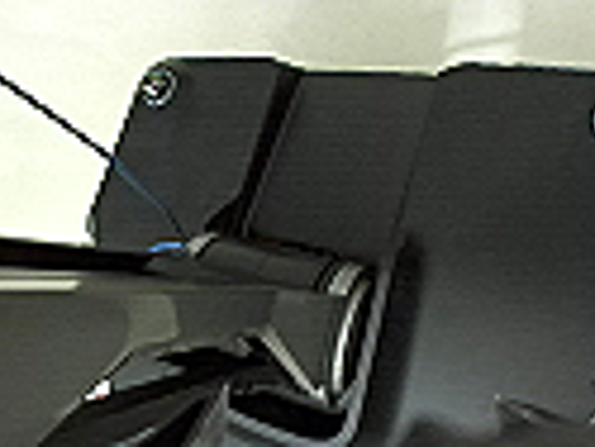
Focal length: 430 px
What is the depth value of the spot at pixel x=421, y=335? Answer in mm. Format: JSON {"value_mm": 383}
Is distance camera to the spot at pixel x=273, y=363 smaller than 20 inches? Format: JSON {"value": true}
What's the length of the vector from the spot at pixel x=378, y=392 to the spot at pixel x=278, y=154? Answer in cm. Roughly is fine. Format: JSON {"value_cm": 30}
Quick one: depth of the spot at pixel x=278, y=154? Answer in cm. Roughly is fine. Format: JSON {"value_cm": 54}
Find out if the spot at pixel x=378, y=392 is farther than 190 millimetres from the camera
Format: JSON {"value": true}
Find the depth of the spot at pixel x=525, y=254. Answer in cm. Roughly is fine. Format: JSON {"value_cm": 38}
